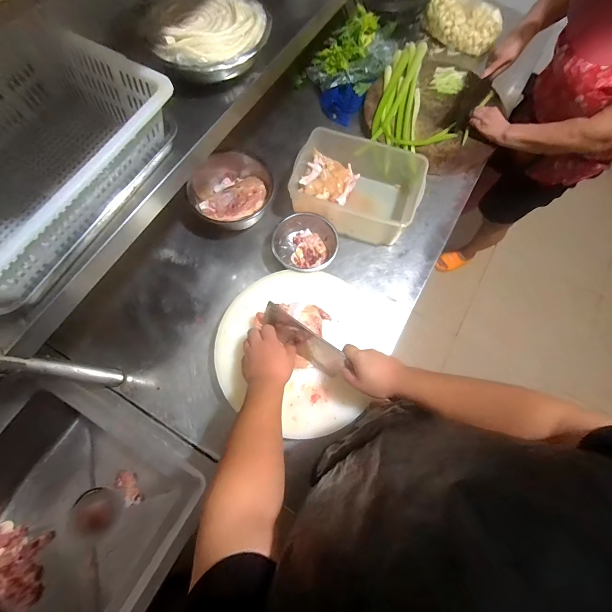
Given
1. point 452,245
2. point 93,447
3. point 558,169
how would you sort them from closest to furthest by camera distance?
point 93,447, point 558,169, point 452,245

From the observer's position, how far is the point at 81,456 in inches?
34.89

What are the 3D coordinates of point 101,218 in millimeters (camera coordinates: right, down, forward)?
(-313, -134, 467)

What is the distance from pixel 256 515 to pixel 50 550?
0.899 metres

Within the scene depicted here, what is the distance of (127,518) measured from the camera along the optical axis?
0.818 metres

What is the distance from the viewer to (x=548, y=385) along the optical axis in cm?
168.3

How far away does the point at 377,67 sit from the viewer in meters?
0.982

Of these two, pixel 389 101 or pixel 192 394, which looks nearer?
pixel 192 394

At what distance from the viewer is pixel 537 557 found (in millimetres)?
179

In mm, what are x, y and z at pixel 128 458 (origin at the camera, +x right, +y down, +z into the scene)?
(-507, 434, 871)

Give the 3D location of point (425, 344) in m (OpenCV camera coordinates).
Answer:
(0.701, 0.225, 1.788)

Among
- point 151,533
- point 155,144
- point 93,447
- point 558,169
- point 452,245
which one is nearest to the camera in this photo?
point 155,144

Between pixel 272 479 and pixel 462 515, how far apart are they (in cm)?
24.2

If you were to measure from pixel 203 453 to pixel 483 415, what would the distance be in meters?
0.555

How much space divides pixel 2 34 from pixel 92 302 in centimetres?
48.3

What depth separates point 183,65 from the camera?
0.514 m

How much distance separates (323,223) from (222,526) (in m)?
0.678

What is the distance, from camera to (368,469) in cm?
32.7

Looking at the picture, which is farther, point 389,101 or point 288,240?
point 389,101

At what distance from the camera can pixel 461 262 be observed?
5.480 ft

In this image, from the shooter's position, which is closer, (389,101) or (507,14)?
(389,101)

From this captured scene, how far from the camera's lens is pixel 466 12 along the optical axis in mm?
1045

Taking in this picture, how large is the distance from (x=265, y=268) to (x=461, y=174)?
64.0cm
